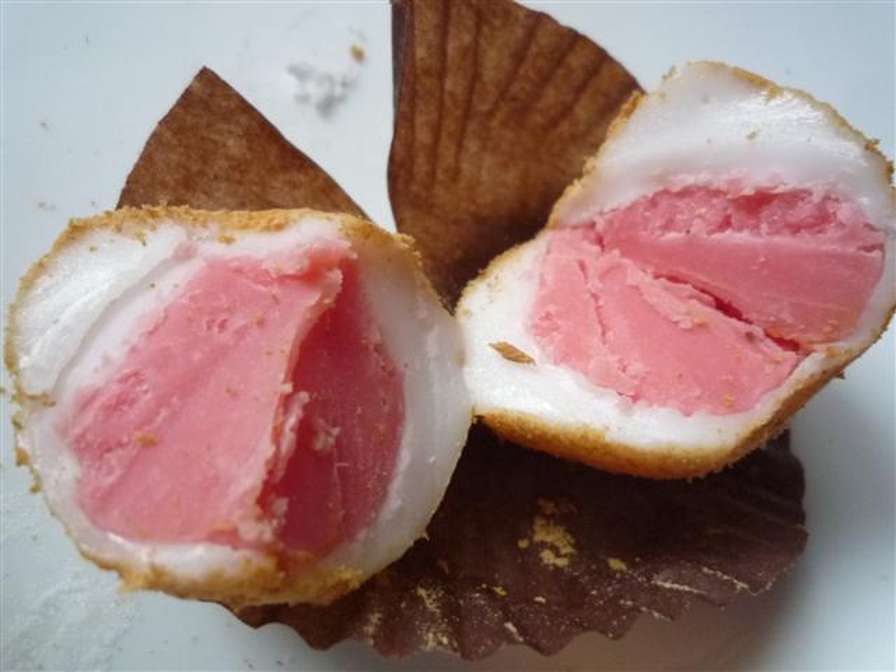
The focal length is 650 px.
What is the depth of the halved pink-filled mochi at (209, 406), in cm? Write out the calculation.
Endpoints: (13, 414), (469, 414)
Physical size ~ 6.3 cm
Apparent size = 469 - 13 = 456 px
Depth = focal length * physical size / apparent size = 650 * 6.3 / 456 = 9.0 cm
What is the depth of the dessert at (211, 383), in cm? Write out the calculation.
Endpoints: (11, 415), (472, 415)
Physical size ~ 6.4 cm
Apparent size = 472 - 11 = 461 px
Depth = focal length * physical size / apparent size = 650 * 6.4 / 461 = 9.0 cm
